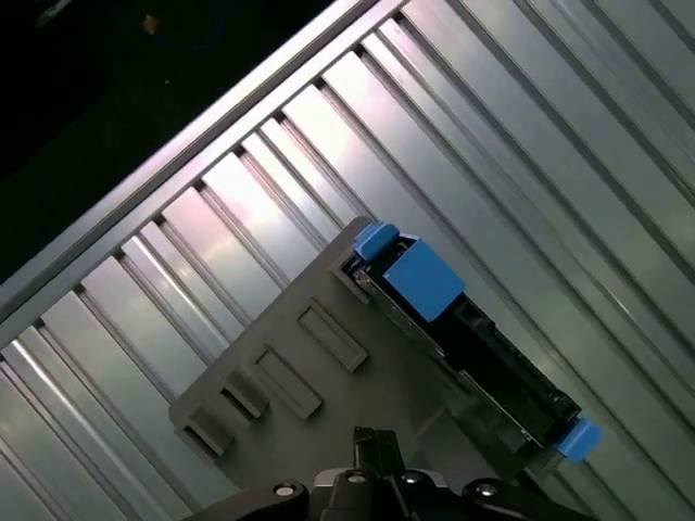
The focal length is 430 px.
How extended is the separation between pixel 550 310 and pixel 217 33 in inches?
45.97

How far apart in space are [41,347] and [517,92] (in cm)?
40.7

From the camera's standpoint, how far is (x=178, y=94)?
1.142m

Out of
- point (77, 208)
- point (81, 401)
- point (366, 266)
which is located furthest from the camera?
point (77, 208)

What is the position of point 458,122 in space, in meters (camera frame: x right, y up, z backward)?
(0.085, 0.110, -0.328)

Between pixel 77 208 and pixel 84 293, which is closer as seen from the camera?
pixel 84 293

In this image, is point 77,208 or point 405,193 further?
point 77,208

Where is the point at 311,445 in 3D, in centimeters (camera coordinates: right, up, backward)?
(-2.7, -13.1, -31.2)

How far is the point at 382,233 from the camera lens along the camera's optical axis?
16.1 centimetres

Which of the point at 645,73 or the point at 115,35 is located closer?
the point at 645,73

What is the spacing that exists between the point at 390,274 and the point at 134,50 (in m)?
1.282

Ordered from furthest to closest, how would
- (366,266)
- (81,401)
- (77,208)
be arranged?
(77,208) → (81,401) → (366,266)

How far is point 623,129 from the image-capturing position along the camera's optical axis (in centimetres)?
32.7

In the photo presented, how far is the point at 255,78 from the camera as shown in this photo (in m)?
0.321

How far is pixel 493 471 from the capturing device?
315mm

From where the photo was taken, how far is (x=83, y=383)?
317 millimetres

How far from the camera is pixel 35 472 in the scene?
31.4 centimetres

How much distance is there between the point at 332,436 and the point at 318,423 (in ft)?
0.046

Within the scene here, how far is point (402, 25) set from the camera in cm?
33.0

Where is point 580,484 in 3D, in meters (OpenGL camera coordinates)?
(0.176, -0.166, -0.322)

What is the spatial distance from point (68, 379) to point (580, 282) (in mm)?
392

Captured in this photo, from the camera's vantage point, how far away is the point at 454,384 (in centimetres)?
31.4

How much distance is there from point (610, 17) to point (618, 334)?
0.803ft
